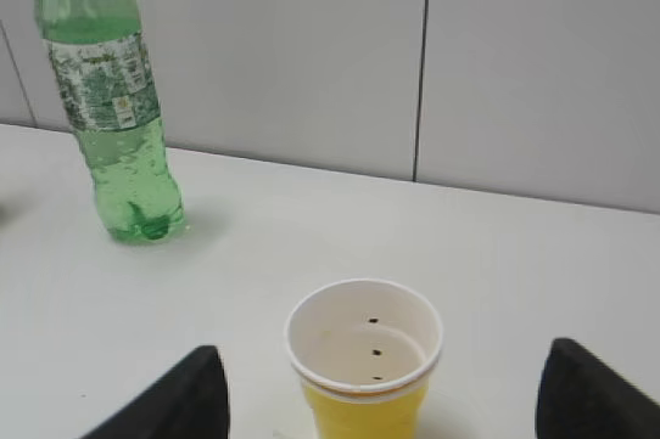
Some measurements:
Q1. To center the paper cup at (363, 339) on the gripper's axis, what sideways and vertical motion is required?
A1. It's 0.9 centimetres to the left and 8.2 centimetres down in the gripper's frame.

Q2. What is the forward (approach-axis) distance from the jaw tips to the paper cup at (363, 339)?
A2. Around 15.8 centimetres to go.

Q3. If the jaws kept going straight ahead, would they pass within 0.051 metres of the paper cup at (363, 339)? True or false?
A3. False

